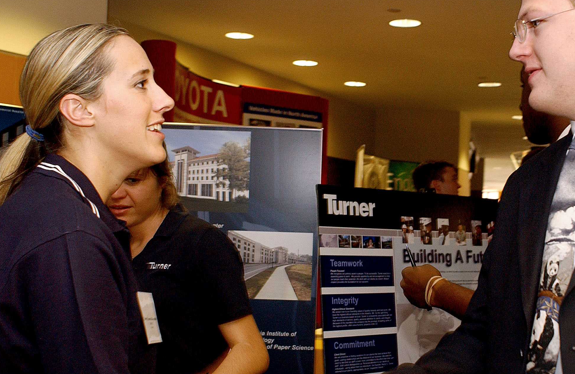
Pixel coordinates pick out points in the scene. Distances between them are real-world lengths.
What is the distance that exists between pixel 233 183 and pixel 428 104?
7521 mm

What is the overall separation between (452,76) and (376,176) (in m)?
3.71

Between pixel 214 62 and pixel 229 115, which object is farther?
pixel 214 62

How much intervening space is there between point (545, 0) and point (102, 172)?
1.03m

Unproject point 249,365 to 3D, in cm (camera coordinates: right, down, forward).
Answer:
(-13, 64, 242)

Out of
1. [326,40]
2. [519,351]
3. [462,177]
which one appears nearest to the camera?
[519,351]

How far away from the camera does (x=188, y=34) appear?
6730 millimetres

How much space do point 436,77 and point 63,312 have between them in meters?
7.55

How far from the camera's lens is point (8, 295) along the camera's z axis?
119 centimetres

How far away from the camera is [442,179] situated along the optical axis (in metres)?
5.54

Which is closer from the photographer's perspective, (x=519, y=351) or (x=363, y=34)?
(x=519, y=351)

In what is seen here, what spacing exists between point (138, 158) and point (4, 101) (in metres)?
2.35

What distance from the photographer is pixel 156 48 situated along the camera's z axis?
502cm

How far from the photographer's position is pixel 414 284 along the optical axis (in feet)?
9.11

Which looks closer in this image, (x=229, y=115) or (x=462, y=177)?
(x=229, y=115)

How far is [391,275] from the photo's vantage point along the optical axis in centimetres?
276

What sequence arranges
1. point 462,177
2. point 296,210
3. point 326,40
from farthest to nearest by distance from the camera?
point 462,177 → point 326,40 → point 296,210

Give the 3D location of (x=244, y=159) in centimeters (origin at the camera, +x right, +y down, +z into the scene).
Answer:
(-21, -14, 335)

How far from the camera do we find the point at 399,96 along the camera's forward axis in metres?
9.73

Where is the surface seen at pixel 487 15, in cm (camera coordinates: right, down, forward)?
(166, -143, 554)

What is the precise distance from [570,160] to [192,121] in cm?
450

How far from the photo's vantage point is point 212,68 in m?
7.51

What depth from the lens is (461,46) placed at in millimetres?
6619
